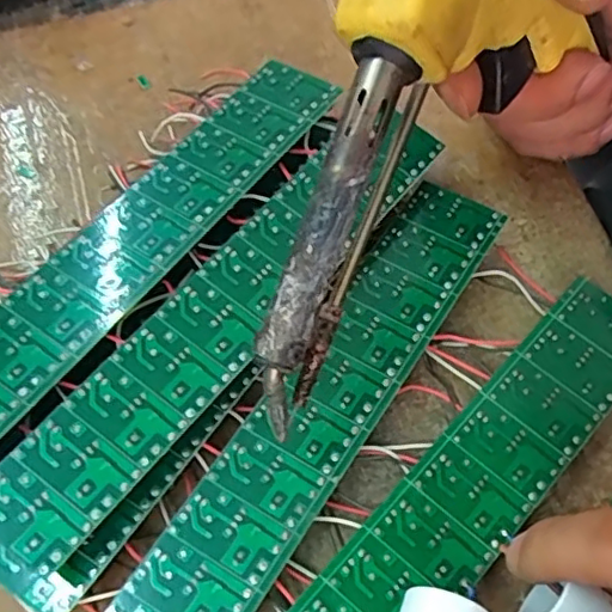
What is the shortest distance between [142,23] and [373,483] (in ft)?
0.825

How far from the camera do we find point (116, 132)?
31.9cm

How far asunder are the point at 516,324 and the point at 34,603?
190mm

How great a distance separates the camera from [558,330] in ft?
0.769

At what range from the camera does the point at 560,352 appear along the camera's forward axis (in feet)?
0.757

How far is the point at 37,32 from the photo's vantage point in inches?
13.95

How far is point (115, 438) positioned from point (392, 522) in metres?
0.091

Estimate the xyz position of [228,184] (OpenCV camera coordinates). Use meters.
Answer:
(-0.026, -0.042, 0.257)

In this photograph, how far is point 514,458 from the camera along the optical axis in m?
0.213

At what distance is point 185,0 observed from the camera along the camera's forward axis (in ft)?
1.187

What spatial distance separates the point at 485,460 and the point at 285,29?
0.763ft

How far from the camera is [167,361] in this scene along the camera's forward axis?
0.748 feet

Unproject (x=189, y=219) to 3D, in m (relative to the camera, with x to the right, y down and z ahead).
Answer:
(-0.039, -0.029, 0.251)

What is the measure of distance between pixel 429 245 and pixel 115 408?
0.126 metres

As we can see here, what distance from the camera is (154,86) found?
13.10 inches

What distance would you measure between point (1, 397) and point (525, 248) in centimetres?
19.7

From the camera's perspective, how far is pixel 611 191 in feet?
0.918

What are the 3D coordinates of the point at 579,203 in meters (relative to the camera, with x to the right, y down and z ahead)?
(0.116, -0.042, 0.280)
